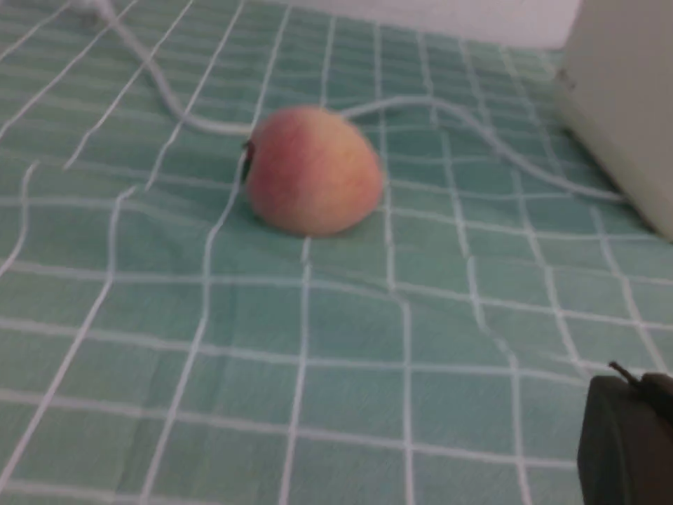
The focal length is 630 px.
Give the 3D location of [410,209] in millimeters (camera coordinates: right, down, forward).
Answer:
(47, -27, 396)

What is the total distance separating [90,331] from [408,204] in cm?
20.5

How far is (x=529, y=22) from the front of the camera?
2.262 ft

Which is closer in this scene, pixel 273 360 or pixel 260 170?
pixel 273 360

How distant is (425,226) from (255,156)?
11.3 cm

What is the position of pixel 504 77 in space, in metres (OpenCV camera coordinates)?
(0.164, -0.171, 0.612)

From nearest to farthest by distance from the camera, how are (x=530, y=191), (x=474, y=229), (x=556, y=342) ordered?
(x=556, y=342)
(x=474, y=229)
(x=530, y=191)

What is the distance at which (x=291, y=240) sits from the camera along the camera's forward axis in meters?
0.346

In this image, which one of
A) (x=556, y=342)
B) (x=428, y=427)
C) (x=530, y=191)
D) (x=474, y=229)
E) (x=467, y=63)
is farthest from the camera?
(x=467, y=63)

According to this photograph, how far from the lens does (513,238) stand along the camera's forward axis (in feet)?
1.277

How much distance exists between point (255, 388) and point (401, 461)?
0.217ft

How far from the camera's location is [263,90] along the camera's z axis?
1.617ft

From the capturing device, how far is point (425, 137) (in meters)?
0.480

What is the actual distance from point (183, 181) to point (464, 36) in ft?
1.425

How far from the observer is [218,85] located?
0.486 meters

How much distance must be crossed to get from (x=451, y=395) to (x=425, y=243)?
12.2 centimetres

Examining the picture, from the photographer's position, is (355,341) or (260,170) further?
(260,170)

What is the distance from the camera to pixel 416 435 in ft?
0.836

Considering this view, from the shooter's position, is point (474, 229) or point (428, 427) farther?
point (474, 229)

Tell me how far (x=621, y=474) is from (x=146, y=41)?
522 mm

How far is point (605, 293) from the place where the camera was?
0.359 meters

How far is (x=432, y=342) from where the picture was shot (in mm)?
279

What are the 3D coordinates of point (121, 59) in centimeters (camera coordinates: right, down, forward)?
(-16.0, -14.4, 49.1)
